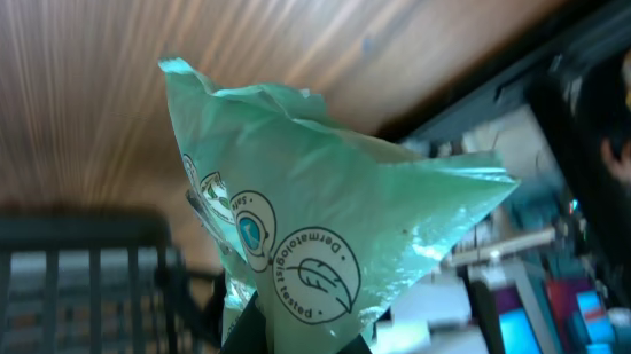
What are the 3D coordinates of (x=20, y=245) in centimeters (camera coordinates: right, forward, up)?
(-27.3, 33.0, -6.4)

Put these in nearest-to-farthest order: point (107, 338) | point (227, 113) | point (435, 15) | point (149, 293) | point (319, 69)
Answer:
1. point (227, 113)
2. point (435, 15)
3. point (319, 69)
4. point (107, 338)
5. point (149, 293)

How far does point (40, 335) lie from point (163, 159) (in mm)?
184

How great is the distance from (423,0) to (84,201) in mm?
352

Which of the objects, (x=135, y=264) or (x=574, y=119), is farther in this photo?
(x=135, y=264)

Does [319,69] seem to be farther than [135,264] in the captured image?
No

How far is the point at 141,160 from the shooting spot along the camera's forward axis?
1.007 feet

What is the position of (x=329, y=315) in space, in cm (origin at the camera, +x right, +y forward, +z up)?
(0.2, 6.1, -2.3)

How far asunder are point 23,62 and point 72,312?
24.5 cm

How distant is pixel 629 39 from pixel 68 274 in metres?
0.484

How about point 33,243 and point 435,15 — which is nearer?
point 435,15

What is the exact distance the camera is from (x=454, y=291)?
19.95 inches

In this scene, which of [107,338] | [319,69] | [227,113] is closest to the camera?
[227,113]

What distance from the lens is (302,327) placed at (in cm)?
6.1

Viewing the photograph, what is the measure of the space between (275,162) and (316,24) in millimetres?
159

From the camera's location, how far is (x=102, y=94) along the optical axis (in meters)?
0.220

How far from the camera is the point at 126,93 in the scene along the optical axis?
0.224 meters

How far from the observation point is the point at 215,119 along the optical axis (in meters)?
0.077

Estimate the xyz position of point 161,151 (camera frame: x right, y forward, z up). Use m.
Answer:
(-0.127, 0.301, 0.021)

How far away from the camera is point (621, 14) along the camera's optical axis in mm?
229

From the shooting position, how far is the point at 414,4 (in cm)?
20.4

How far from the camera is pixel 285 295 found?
0.063 meters

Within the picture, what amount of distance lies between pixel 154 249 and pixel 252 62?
0.894ft
